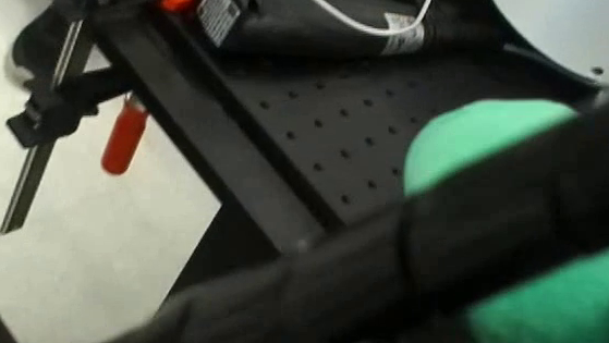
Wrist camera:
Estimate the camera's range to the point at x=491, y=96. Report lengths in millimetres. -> 597 mm.
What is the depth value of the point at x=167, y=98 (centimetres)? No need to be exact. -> 47 cm.
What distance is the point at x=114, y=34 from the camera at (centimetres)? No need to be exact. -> 48 cm.
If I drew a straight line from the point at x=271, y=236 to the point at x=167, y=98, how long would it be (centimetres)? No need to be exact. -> 11 cm.
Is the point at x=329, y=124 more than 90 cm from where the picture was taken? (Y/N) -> N.
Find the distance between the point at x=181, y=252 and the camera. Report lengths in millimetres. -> 1369 mm.
